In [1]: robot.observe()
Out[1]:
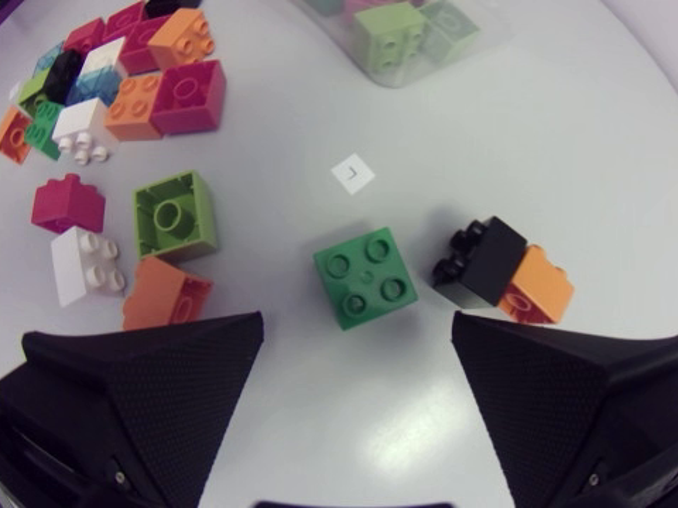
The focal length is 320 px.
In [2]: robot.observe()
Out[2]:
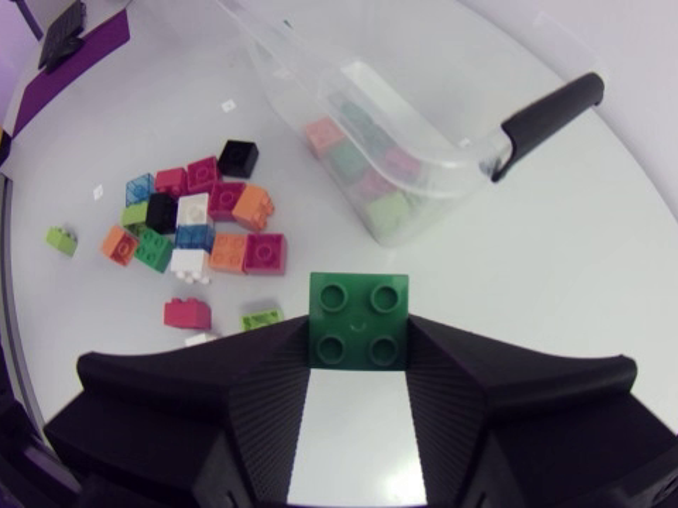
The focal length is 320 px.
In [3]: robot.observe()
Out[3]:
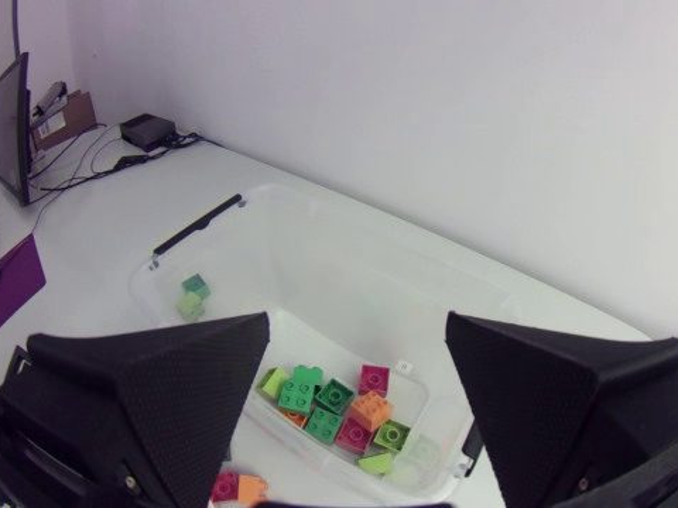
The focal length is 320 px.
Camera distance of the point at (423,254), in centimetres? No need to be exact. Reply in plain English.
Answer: The distance between the lens and the point at (423,254) is 27 centimeters.
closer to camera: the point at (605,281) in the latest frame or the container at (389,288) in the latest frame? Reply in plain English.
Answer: The point at (605,281) in the latest frame and the container at (389,288) in the latest frame differ in depth, and the closer of them is the container at (389,288) in the latest frame.
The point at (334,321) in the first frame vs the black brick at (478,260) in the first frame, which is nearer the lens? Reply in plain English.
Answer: In the depth comparison of the point at (334,321) in the first frame and the black brick at (478,260) in the first frame, the closer one is the black brick at (478,260) in the first frame.
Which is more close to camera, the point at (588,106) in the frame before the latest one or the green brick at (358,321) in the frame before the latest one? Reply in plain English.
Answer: The point at (588,106) in the frame before the latest one and the green brick at (358,321) in the frame before the latest one differ in depth, and the closer of them is the green brick at (358,321) in the frame before the latest one.
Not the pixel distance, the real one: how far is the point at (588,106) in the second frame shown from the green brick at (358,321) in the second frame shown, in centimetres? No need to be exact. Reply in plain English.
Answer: A string stretched from the point at (588,106) in the second frame shown to the green brick at (358,321) in the second frame shown would measure 16 centimeters.
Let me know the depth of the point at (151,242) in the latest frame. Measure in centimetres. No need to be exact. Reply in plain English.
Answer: The camera sees the point at (151,242) in the latest frame at a depth of 52 centimeters.
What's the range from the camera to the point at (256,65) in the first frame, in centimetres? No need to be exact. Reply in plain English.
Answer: The depth at the point at (256,65) in the first frame is 16 centimeters.
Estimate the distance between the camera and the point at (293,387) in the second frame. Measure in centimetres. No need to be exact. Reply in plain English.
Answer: The range from the camera to the point at (293,387) in the second frame is 8 centimeters.
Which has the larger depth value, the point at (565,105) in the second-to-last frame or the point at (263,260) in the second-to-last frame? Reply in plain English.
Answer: In terms of distance to the camera, between the point at (565,105) in the second-to-last frame and the point at (263,260) in the second-to-last frame the larger belongs to the point at (263,260) in the second-to-last frame.
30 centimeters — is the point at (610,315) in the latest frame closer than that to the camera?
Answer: Nope
